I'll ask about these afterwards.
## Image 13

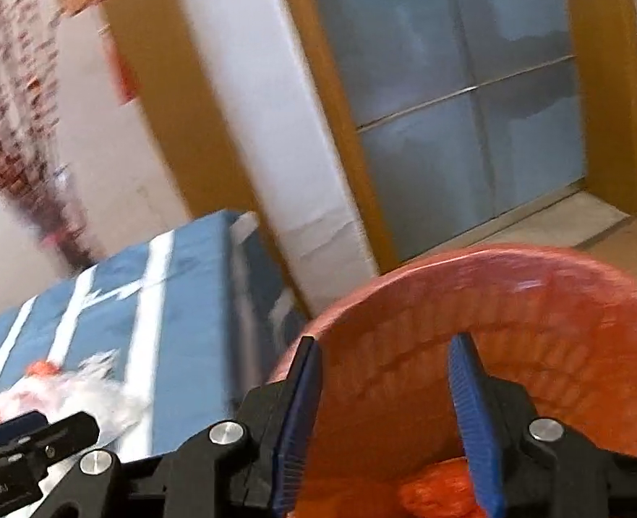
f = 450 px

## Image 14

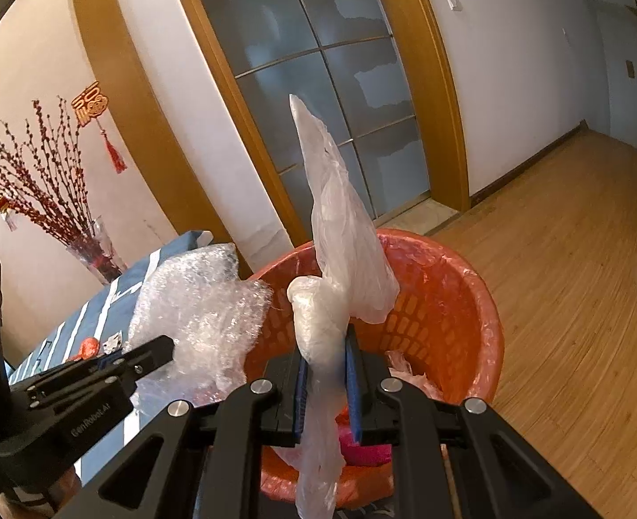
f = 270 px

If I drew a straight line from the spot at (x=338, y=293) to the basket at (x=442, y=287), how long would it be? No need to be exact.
It comes to 18 cm.
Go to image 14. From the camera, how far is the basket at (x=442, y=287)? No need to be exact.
Roughly 25 cm from the viewpoint.
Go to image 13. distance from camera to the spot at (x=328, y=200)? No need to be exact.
Looks like 106 cm.
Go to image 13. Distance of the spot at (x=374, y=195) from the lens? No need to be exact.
106 cm or so.
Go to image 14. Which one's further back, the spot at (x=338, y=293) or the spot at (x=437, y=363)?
The spot at (x=437, y=363) is more distant.
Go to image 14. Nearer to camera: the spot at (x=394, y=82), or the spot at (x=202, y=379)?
The spot at (x=202, y=379) is nearer the lens.
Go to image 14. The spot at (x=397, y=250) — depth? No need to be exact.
Maybe 29 cm.
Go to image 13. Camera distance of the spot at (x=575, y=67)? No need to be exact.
About 131 cm from the camera.
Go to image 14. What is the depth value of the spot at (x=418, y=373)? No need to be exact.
Maybe 40 cm.
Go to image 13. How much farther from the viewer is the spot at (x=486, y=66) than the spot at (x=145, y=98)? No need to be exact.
The spot at (x=486, y=66) is farther by 42 cm.
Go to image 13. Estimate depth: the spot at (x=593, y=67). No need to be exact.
It's 120 cm away.
